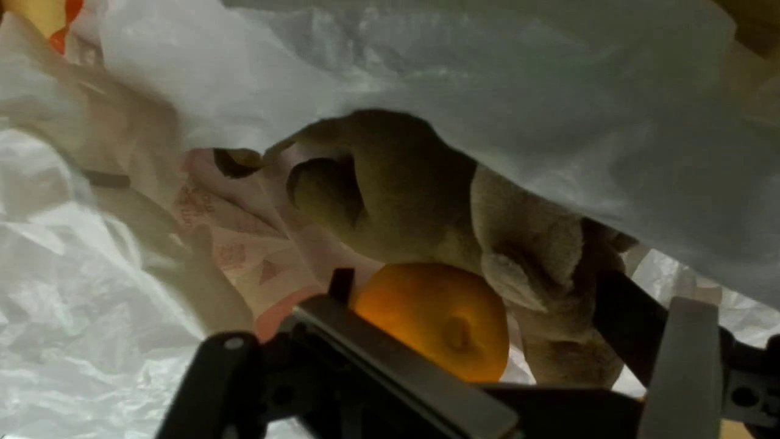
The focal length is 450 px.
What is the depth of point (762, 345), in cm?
25.9
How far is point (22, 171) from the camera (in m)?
0.17
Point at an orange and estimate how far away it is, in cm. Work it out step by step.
Location: (429, 302)
Edges: (378, 271), (508, 352)
Size in the image = √((508 - 378)² + (352 - 271)²) = 153 px
True size ≈ 7.1 cm
Distance from the camera = focal length · true size / size in the image = 450 · 7.1 / 153 = 20.9 cm
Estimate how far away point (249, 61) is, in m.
0.13
